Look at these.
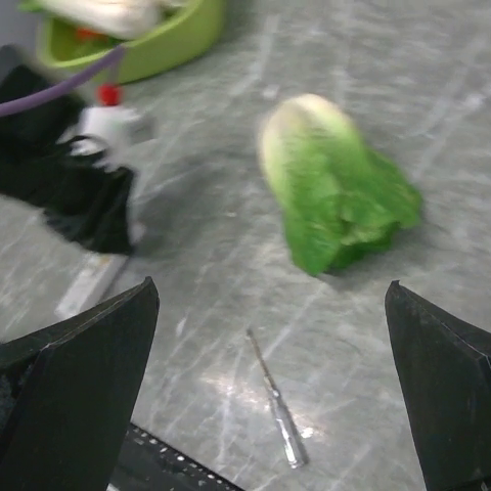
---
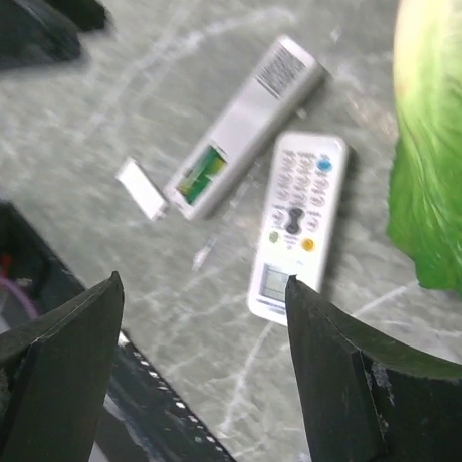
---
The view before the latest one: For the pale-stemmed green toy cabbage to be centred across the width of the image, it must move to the left.
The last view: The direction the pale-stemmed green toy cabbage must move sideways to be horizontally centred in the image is left.
